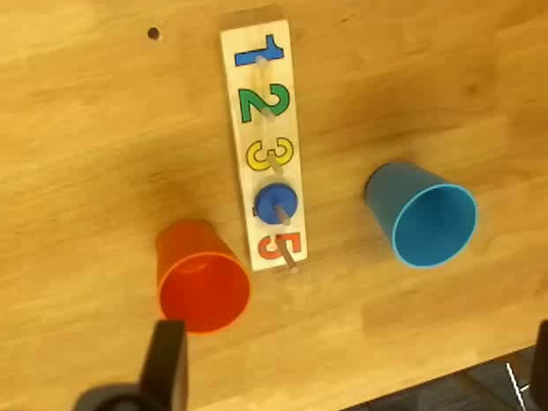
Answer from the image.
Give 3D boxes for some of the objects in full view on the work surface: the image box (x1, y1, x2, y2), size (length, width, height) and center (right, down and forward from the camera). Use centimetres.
1. wooden number peg board: [221, 20, 308, 272], [21.1, 5.5, 2.7], [-0.4, -3.9, 55.3] cm
2. blue cup: [364, 161, 477, 268], [8.4, 7.8, 7.2], [12.5, 0.6, 58.6] cm

